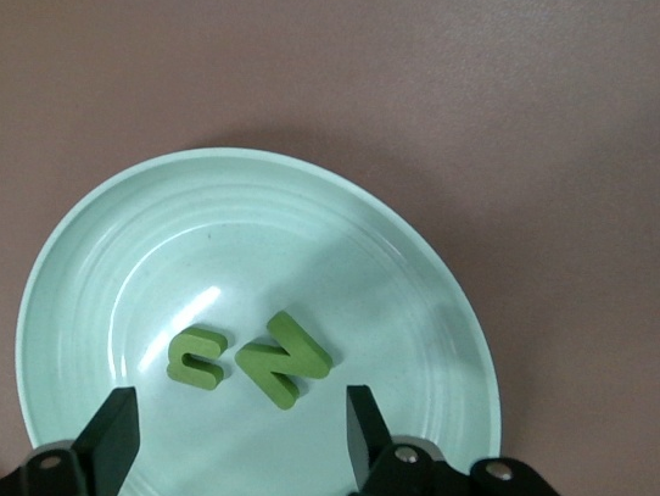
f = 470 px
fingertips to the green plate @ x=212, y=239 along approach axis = 5.4 centimetres
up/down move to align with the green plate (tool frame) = 4.9 centimetres up
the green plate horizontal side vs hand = left
